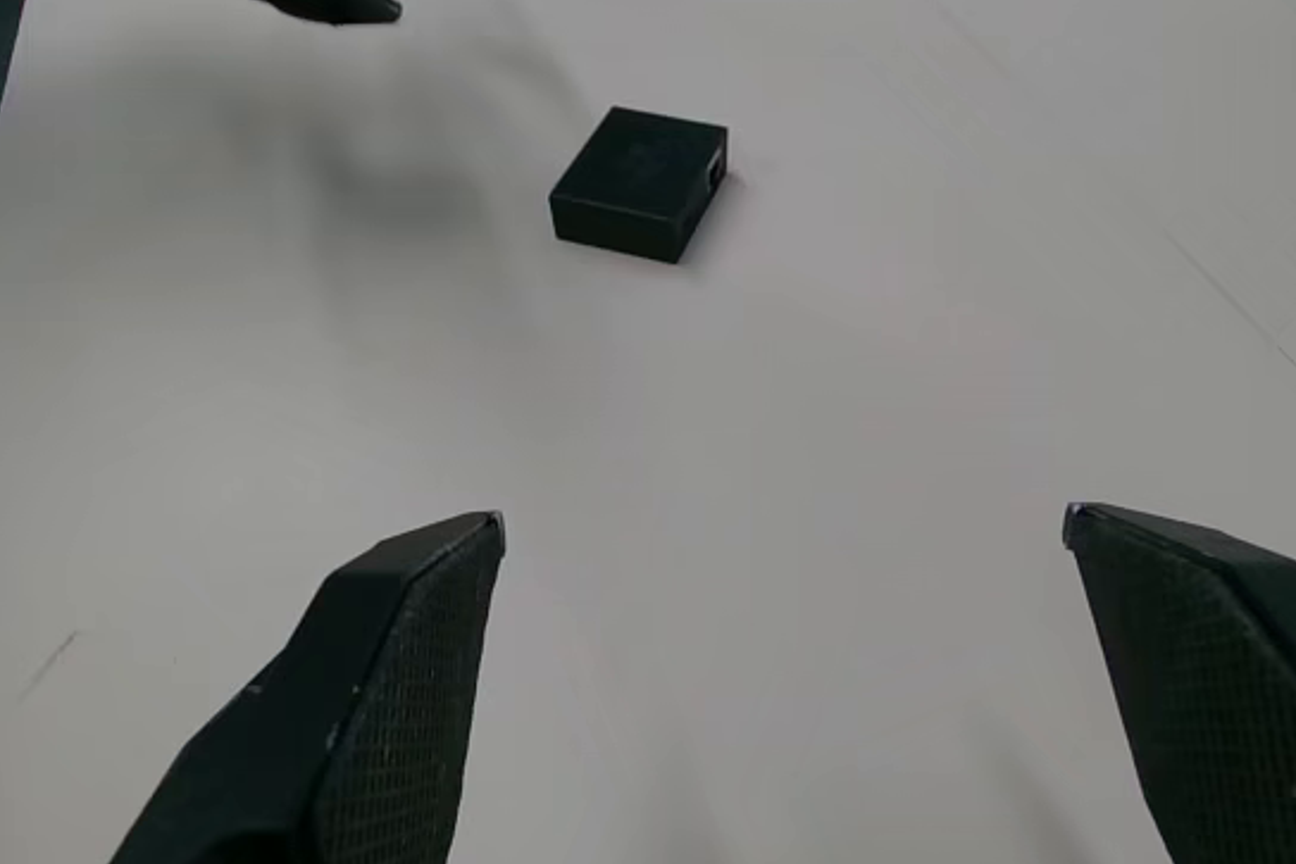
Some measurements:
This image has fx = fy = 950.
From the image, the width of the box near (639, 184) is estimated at 47 millimeters.
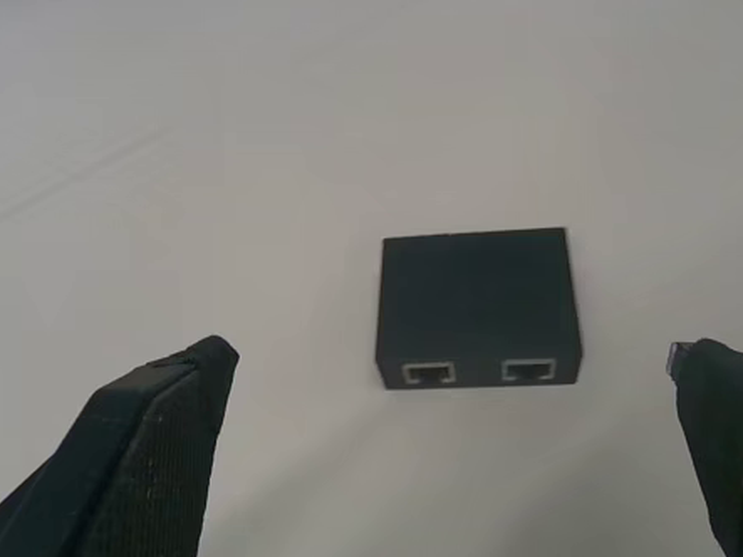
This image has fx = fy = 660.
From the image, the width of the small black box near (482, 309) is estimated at 52 millimeters.
